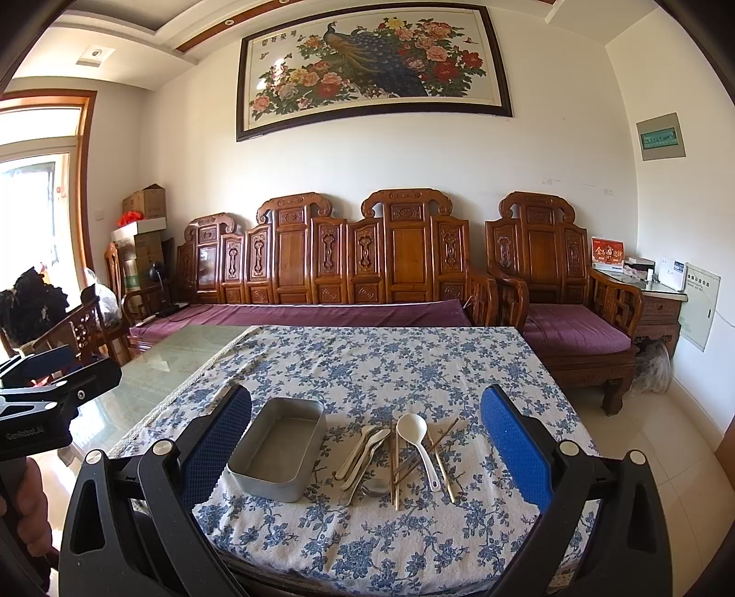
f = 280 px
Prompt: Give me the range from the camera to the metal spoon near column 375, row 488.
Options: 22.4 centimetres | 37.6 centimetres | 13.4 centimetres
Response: 37.6 centimetres

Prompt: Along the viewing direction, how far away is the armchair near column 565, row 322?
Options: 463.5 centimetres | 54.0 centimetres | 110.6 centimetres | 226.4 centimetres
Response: 110.6 centimetres

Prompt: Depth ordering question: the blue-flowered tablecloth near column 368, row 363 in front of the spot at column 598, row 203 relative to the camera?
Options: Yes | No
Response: Yes

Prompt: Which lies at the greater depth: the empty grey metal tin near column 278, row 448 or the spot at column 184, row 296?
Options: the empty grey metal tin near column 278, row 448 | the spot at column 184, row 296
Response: the spot at column 184, row 296

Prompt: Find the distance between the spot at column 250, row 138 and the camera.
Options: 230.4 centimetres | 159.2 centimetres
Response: 159.2 centimetres

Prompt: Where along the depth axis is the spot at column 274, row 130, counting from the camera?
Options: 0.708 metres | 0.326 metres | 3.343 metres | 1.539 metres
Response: 1.539 metres

